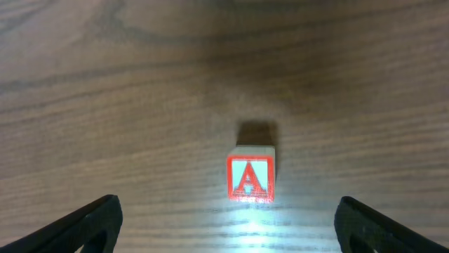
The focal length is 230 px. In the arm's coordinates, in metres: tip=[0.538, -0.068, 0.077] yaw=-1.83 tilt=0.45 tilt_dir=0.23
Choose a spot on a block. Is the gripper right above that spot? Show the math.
Block: pixel (252, 178)
Where the gripper would land: (242, 174)
Gap right in the image ~ 0.007 m
Gap up in the image ~ -0.001 m
Image right, in the arm's axes = (cos(yaw), sin(yaw)) = (cos(-1.83), sin(-1.83)) = (-0.256, -0.967)
Image up, in the arm's axes = (-sin(yaw), cos(yaw)) = (0.967, -0.256)
Move = gap right * image right + gap up * image up = 0.007 * (-0.256, -0.967) + (-0.001) * (0.967, -0.256) = (-0.003, -0.007) m
Target = tip + move = (0.538, -0.068) + (-0.003, -0.007) = (0.535, -0.075) m
Distance to move = sqrt((-0.003)**2 + (-0.007)**2) = 0.008 m
Lined up (within 0.02 m)? 0.008 < 0.02, so yes
